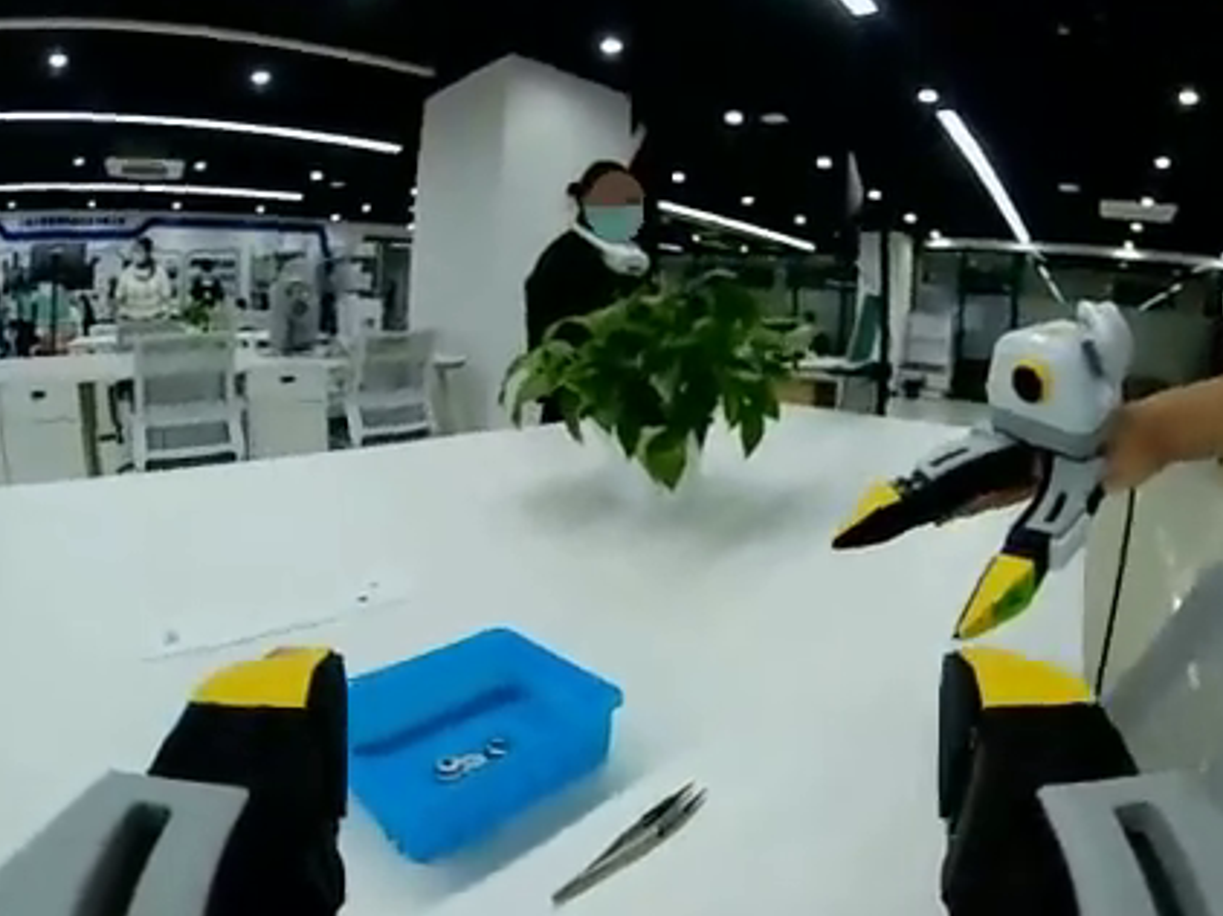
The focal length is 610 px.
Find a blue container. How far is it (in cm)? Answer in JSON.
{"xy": [488, 723], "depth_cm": 36.4}
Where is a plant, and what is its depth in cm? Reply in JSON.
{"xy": [673, 355], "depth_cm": 74.3}
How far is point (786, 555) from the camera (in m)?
0.714
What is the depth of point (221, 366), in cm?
205.2
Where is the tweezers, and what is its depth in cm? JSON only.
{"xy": [673, 810], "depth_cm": 29.5}
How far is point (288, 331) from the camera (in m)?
3.043
